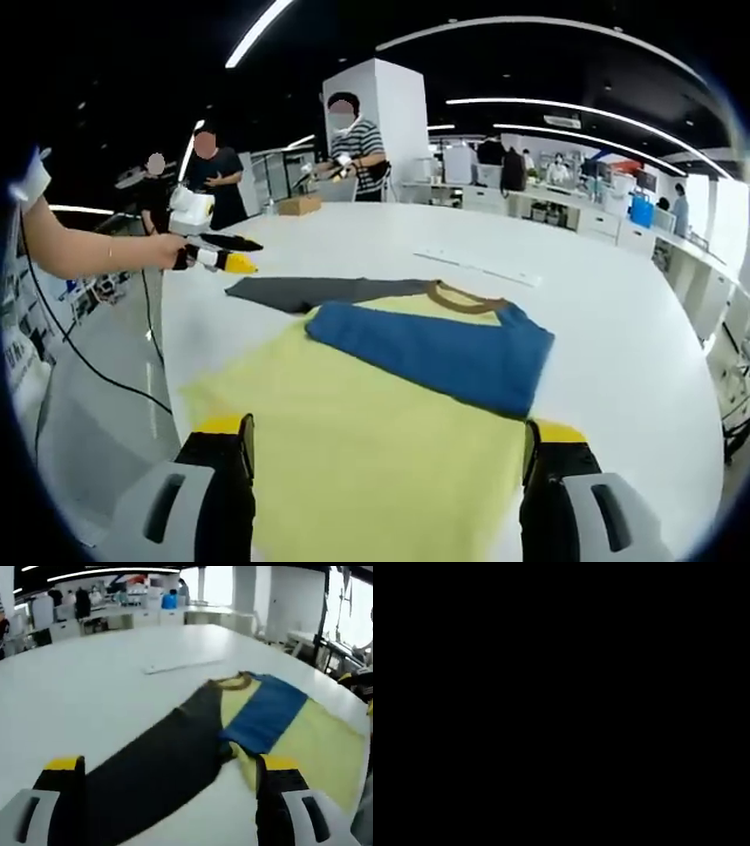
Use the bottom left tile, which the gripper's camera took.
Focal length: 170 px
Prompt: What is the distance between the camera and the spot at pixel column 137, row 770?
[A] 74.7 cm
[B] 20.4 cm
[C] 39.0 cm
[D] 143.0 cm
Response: [B] 20.4 cm

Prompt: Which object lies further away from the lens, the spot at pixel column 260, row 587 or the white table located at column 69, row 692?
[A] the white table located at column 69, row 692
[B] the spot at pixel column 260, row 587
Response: [B] the spot at pixel column 260, row 587

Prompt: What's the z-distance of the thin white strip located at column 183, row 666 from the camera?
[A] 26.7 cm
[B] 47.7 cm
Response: [B] 47.7 cm

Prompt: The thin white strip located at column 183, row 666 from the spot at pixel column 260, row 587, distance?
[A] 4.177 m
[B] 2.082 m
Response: [A] 4.177 m

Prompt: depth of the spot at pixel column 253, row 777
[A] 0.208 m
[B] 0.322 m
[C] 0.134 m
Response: [A] 0.208 m

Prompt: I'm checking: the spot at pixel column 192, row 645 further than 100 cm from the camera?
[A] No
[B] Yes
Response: [A] No

